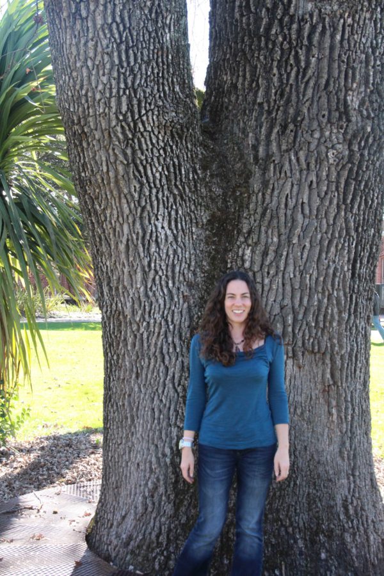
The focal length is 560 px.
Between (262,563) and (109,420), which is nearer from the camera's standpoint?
(262,563)

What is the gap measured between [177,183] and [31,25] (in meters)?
3.04

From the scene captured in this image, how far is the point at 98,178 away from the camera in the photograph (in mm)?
3129

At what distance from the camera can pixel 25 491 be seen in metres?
4.68

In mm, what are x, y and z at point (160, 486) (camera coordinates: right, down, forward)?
(-181, 1132, 3182)

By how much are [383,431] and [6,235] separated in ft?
15.7

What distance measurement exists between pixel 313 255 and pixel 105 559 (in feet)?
7.04

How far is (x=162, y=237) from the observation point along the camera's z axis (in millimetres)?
3131

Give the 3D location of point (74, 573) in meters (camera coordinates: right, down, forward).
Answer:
(-0.66, 1.60, 3.11)

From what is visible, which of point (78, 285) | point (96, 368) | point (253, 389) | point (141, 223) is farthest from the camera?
point (96, 368)

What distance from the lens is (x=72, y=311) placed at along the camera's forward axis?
67.9 ft

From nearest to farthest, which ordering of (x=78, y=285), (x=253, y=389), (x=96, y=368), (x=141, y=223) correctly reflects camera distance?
(x=253, y=389) → (x=141, y=223) → (x=78, y=285) → (x=96, y=368)

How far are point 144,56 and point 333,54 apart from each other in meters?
1.01

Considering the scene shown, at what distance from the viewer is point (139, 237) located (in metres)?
3.12

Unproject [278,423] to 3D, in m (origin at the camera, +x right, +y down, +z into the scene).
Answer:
(0.41, 0.65, 2.68)

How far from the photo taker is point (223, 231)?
10.5 ft

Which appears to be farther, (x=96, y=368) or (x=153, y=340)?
(x=96, y=368)

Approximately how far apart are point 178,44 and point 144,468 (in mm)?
2438

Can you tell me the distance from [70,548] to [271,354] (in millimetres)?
1813

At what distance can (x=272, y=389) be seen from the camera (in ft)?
8.89

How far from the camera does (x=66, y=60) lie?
309cm

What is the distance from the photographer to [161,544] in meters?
3.15

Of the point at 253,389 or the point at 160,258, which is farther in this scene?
the point at 160,258
